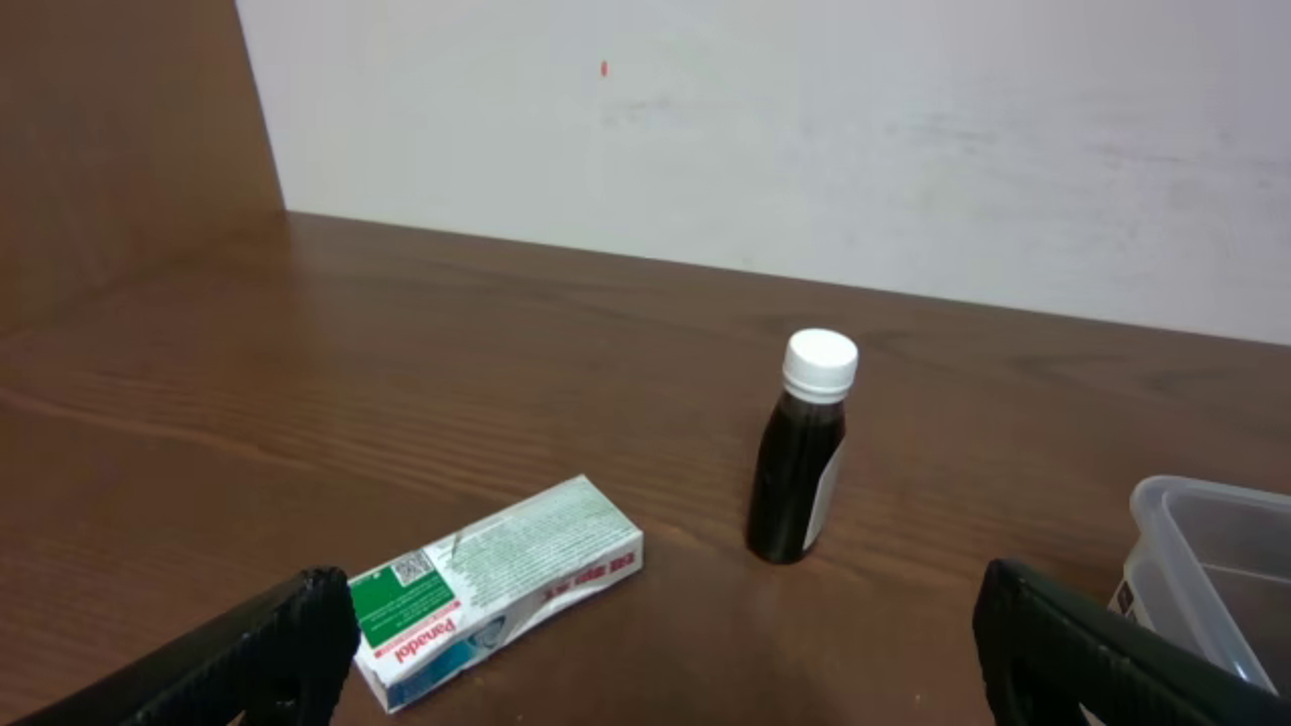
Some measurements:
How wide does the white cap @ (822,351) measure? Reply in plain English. Close to 29 mm.
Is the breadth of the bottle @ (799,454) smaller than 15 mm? Nope.
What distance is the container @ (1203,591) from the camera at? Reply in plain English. I'd estimate 185 mm.
